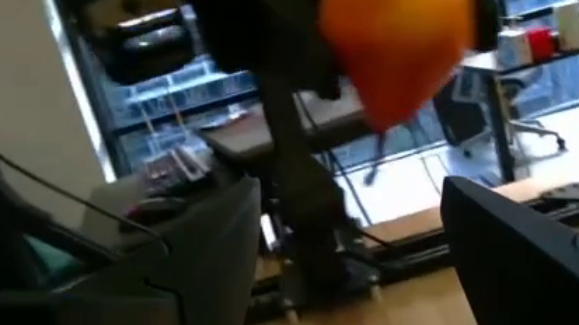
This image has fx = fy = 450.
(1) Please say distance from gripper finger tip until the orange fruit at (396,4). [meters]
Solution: 0.045
